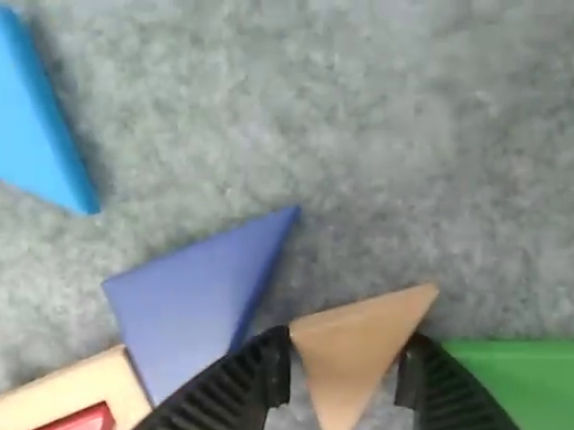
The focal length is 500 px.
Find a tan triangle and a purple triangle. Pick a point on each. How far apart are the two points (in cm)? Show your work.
Tan triangle: pixel (353, 342), depth ≈ 11.2 cm
Purple triangle: pixel (191, 305), depth ≈ 11.4 cm
Offset in the image plane ≈ 3.7 cm
Depth offset = 11.4 − 11.2 = 0.2 cm
Total distance = √(offset in the image plane² + depth offset²) = √(3.7² + 0.2²) = 3.7 cm
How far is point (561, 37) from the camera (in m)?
0.107
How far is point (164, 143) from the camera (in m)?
0.117
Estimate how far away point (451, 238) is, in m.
0.116
